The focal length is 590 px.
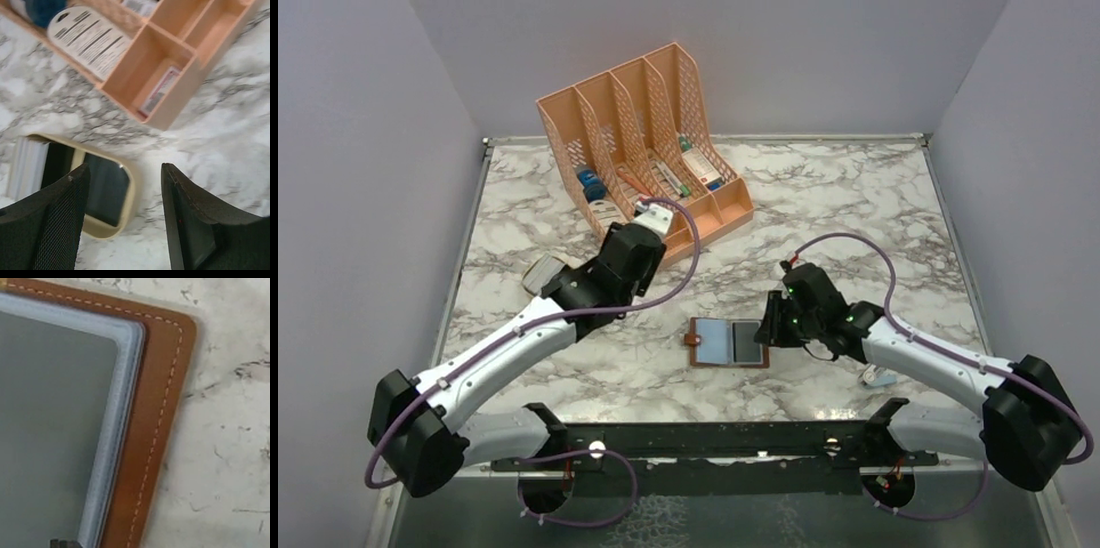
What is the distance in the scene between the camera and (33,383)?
0.569ft

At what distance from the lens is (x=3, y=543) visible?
188mm

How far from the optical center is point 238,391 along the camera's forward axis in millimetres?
170

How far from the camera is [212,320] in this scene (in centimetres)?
16.8

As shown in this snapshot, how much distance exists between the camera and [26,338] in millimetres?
171

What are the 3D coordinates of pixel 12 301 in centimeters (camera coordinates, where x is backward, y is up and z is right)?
(-17.0, 3.2, -3.6)

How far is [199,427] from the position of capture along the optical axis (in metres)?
0.174

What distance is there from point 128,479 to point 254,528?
0.039 metres

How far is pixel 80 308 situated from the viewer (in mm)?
168

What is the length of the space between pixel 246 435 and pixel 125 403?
0.035 meters

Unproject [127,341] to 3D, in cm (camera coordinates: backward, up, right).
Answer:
(-16.4, 1.9, -0.3)

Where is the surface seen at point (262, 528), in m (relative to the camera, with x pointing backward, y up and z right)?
(-0.176, -0.034, 0.036)

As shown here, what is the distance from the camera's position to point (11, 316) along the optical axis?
0.561ft

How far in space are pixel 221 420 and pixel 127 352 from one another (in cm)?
3.4

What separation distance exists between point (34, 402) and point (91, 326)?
0.028 m

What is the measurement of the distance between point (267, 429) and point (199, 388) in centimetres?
2.2

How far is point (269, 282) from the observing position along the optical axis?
0.531 ft
